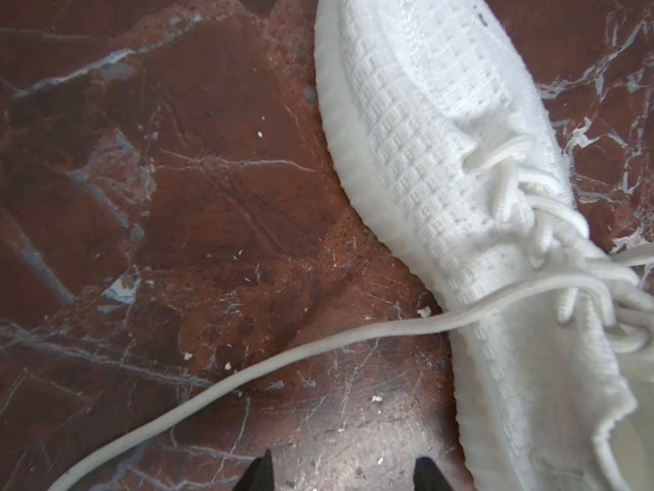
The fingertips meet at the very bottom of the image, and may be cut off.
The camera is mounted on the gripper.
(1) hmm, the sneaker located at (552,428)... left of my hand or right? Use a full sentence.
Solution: With respect to the fingers, the sneaker located at (552,428) is located on the right.
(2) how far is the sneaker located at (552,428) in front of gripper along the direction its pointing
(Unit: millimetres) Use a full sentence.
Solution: The sneaker located at (552,428) lies ahead of the gripper tips, along the gripper axis, by 17 mm.
